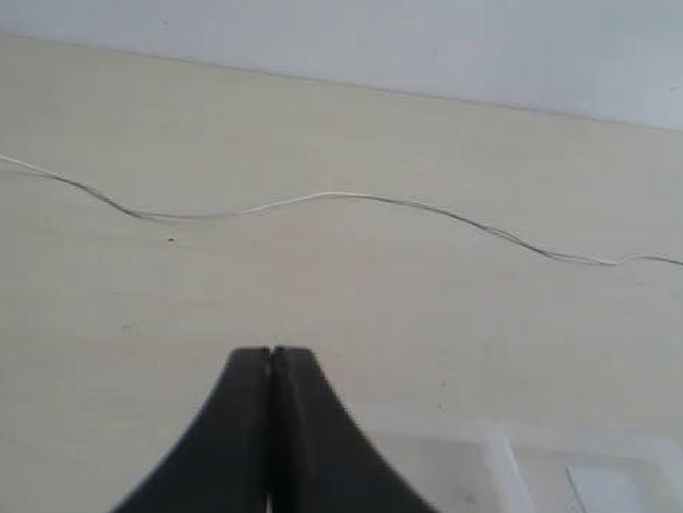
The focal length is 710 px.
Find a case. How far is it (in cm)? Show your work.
Pixel: (594, 504)
Endpoints: (574, 489), (636, 494)
Size in pixels = √((636 − 574)² + (494 − 489)²) = 62 px
Actual size ≈ 3.1 cm
Depth = focal length × actual size ÷ size in pixels = 710 × 3.1 ÷ 62 = 35.5 cm
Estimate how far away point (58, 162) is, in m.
0.495
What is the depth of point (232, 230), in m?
0.462
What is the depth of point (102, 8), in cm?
64.2
